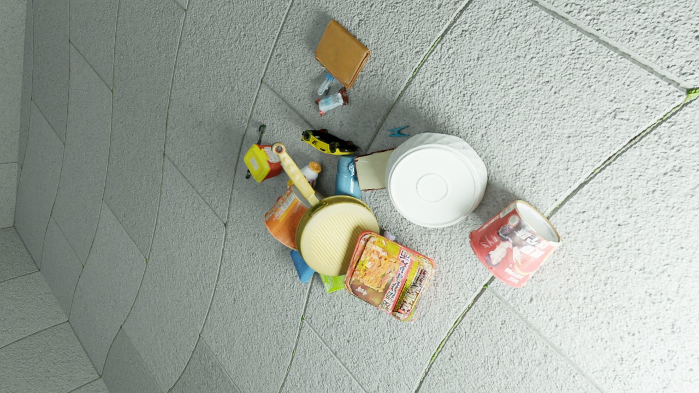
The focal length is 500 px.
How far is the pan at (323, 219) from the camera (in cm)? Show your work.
Edges: (272, 148), (379, 232)
Physical size ~ 31.0 cm
Size in the image = sqrt((379 - 272)**2 + (232 - 148)**2) = 136 px
Distance from the camera = focal length * physical size / size in the image = 500 * 31.0 / 136 = 114.0 cm
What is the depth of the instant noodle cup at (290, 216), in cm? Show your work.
Edges: (306, 200), (275, 238)
Physical size ~ 12.2 cm
Size in the image = sqrt((306 - 275)**2 + (238 - 200)**2) = 49 px
Distance from the camera = focal length * physical size / size in the image = 500 * 12.2 / 49 = 124.5 cm
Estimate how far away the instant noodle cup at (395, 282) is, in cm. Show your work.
Edges: (352, 257), (426, 290)
Physical size ~ 18.4 cm
Size in the image = sqrt((426 - 352)**2 + (290 - 257)**2) = 81 px
Distance from the camera = focal length * physical size / size in the image = 500 * 18.4 / 81 = 113.6 cm
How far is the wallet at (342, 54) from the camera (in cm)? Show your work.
Edges: (320, 38), (360, 71)
Physical size ~ 11.9 cm
Size in the image = sqrt((360 - 320)**2 + (71 - 38)**2) = 52 px
Distance from the camera = focal length * physical size / size in the image = 500 * 11.9 / 52 = 114.4 cm
